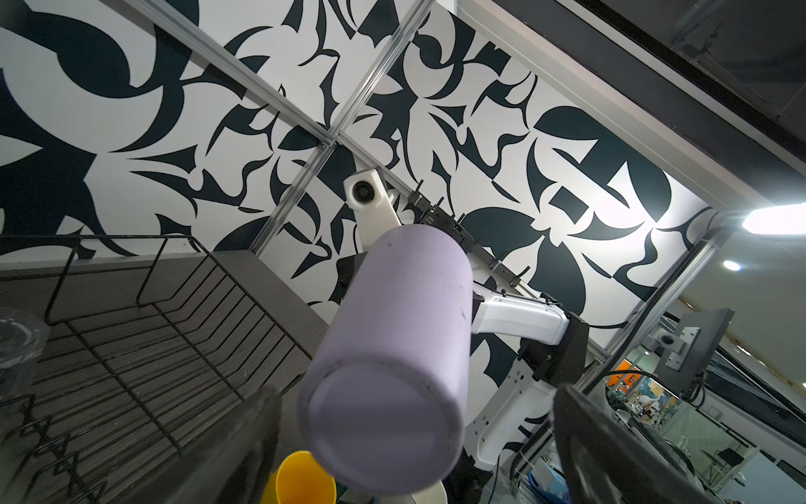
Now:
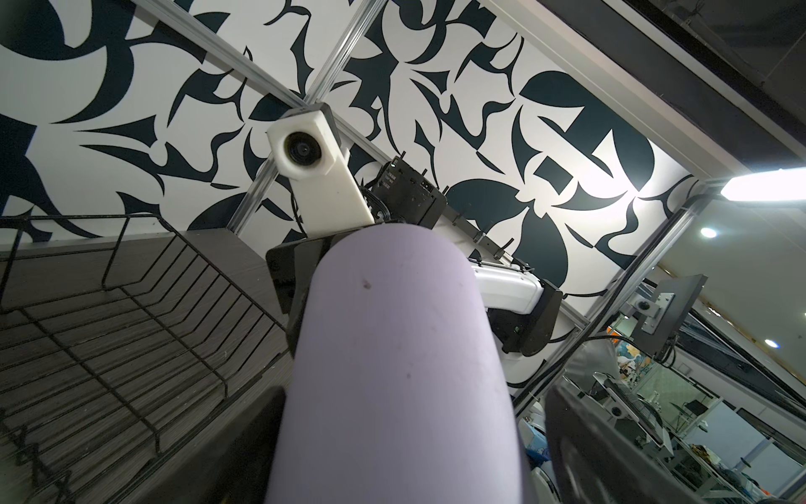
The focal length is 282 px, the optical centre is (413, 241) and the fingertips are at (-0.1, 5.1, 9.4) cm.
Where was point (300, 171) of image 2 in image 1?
[360, 206]
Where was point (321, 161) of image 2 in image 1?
[374, 199]
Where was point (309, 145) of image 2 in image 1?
[367, 189]
